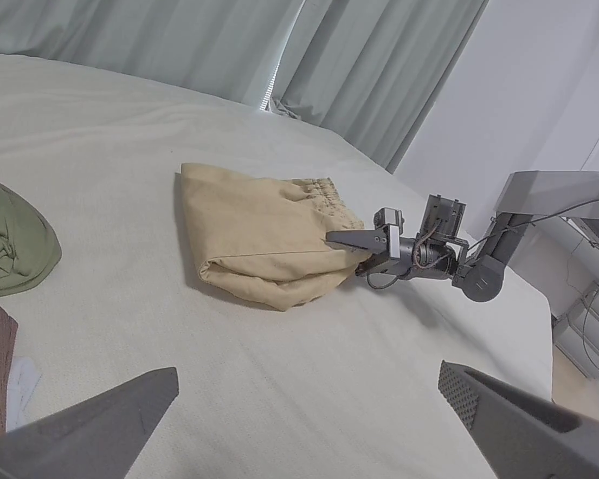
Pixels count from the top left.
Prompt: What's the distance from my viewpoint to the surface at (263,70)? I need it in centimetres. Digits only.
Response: 115.6

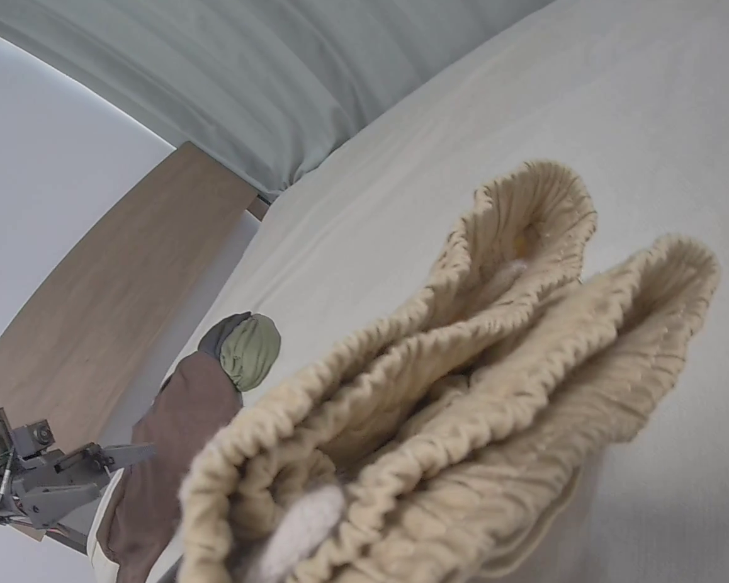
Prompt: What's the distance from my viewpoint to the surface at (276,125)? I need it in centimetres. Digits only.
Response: 116.1

